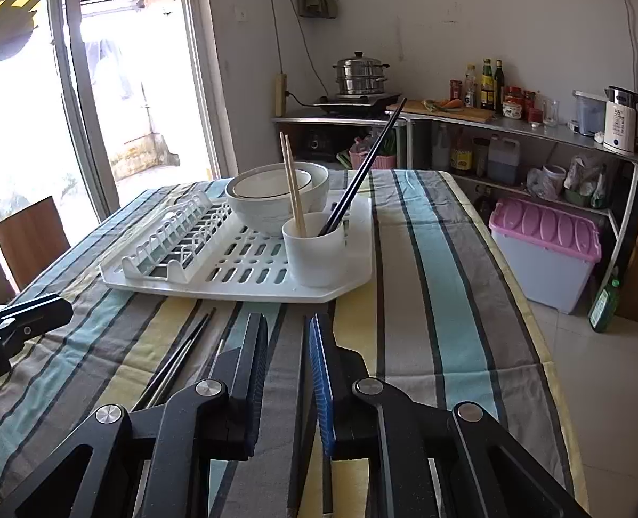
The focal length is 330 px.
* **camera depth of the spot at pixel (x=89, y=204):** 115.0 centimeters
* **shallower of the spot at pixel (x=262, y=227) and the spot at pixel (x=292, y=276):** the spot at pixel (x=292, y=276)
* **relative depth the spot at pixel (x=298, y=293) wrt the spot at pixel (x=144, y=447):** 29.1 centimeters
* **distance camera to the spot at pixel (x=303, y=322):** 33.2 centimeters
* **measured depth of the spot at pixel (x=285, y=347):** 30.5 centimeters
